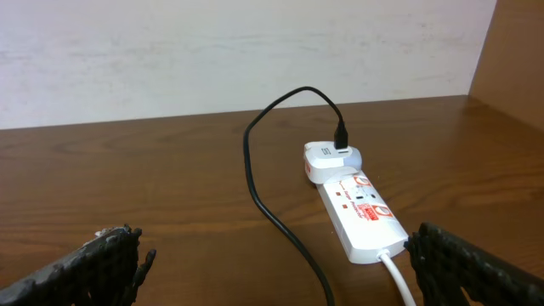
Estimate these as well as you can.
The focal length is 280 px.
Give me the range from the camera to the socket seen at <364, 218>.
29.6 centimeters

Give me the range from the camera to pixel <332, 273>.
26.4 centimeters

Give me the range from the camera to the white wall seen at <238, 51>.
55.2 centimeters

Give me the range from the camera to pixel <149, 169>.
44.0 centimeters

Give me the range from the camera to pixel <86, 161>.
47.7 centimeters

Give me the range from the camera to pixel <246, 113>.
60.8 centimeters

